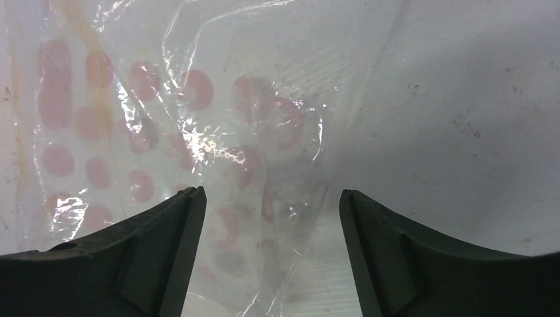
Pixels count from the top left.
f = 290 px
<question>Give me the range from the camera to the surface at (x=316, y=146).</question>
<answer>I'd say 6.5 inches.</answer>
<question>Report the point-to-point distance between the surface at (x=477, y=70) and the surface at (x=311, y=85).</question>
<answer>About 3.1 inches apart.</answer>
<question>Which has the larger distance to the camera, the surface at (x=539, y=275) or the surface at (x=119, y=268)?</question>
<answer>The surface at (x=119, y=268) is the farther one.</answer>
